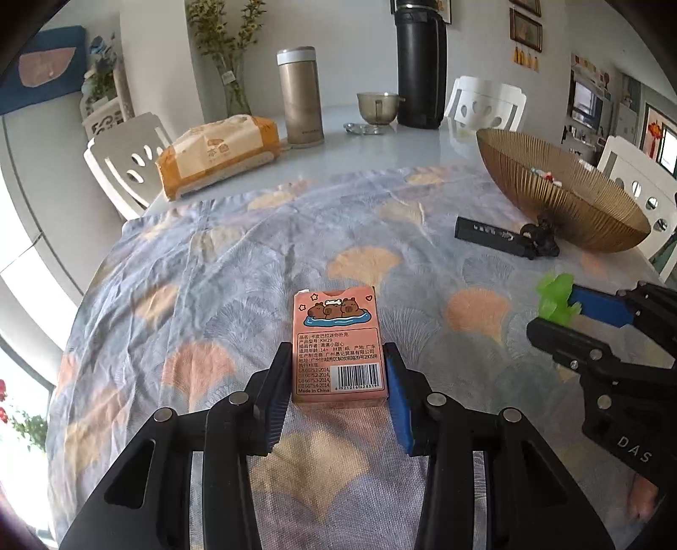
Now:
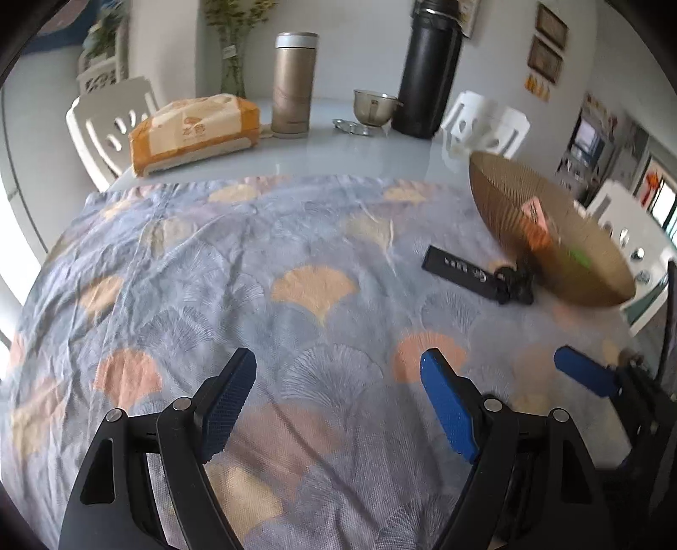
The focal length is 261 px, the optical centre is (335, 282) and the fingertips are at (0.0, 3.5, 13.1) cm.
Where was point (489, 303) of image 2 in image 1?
[519, 259]
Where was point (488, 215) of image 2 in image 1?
[503, 182]
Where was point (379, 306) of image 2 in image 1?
[425, 271]
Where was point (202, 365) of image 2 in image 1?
[274, 343]
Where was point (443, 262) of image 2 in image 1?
[473, 229]
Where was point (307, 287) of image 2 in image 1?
[358, 264]
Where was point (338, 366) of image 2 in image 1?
[400, 325]
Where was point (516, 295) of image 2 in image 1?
[542, 249]
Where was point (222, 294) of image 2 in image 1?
[282, 281]
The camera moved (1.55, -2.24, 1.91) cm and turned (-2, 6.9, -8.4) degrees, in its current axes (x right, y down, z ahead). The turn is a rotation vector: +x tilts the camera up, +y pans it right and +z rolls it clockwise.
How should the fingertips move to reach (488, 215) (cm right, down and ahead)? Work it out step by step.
Match in image 1: (503, 182)
Lens distortion: too large to triangulate
Estimated depth ≈ 21.1 cm
Right of the camera ≈ 14.5 cm
Down from the camera ≈ -6.3 cm
From the fingertips = (right, down, depth) − fingertips = (14.5, -6.3, 21.1) − (0.0, 3.5, 13.1) = (14.5, -9.8, 8.0) cm
If I closed now, would that point be between the fingertips? no
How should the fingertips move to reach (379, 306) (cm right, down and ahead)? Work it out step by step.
Match in image 1: (425, 271)
Lens distortion: small
Corrected for the turn = (425, 271) rotated by (2, -6.9, 8.4) degrees = (393, 273)
Shift in y = 273 − 306 = -33 px
Pixels from centre = 273 − 282 = -9 px
Depth = (focal length × move down − pixels from centre × move ahead) / shift = (261 × (-2.24) − (-9) × 1.91) / (-33) = (-584.64 − (-17.19)) / (-33) = -567.45 / (-33) = 17.2 cm
Right of the camera = (x − centre x) × depth / focal length = (379 − 335) × 17.2 / 261 = 2.9 cm
Down from the camera = (y − centre y) × depth / focal length = (306 − 282) × 17.2 / 261 = 1.6 cm
From the fingertips = (right, down, depth) − fingertips = (2.9, 1.6, 17.2) − (0.0, 3.5, 13.1) = (2.9, -1.9, 4.1) cm
If I closed now, would that point be between the fingertips? no
